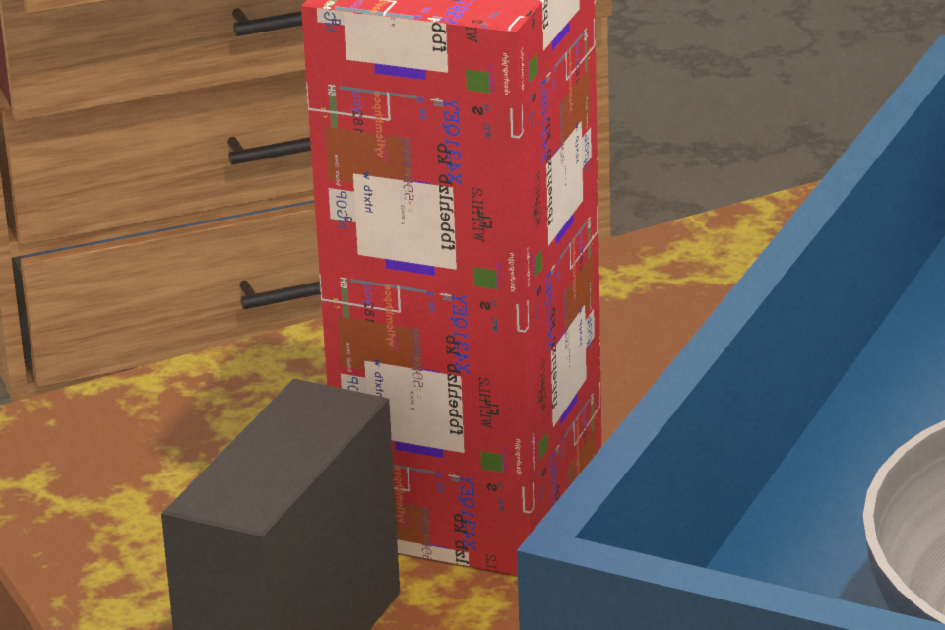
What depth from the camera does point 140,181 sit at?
7.706 ft

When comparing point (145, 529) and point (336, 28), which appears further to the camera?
point (145, 529)

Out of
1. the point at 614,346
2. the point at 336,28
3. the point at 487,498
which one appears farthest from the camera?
the point at 614,346

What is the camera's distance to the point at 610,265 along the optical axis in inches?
44.49

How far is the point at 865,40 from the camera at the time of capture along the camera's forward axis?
2979 millimetres

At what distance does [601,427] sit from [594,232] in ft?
0.320

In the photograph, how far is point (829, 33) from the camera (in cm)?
299.7

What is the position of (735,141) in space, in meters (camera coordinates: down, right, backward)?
(-0.163, 0.247, -2.788)

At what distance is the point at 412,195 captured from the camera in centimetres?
89.4

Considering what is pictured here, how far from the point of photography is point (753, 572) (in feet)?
3.087

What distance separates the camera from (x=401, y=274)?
35.79 inches

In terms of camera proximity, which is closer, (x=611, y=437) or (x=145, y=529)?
(x=611, y=437)

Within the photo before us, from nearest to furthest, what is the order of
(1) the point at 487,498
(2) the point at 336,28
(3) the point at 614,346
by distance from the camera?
1. (2) the point at 336,28
2. (1) the point at 487,498
3. (3) the point at 614,346

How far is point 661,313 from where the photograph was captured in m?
1.096

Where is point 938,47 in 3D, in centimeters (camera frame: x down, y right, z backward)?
(-10.0, 17.5, -111.3)

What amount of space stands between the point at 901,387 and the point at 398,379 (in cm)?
20.5

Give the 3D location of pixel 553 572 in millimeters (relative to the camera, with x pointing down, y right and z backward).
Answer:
(71, 23, -825)

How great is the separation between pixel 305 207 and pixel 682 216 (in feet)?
1.325

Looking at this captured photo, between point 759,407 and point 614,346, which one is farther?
point 614,346

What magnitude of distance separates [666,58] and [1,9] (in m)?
0.937

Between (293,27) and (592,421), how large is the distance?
133.1 cm

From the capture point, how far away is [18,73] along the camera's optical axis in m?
2.217

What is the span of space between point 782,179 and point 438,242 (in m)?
1.843
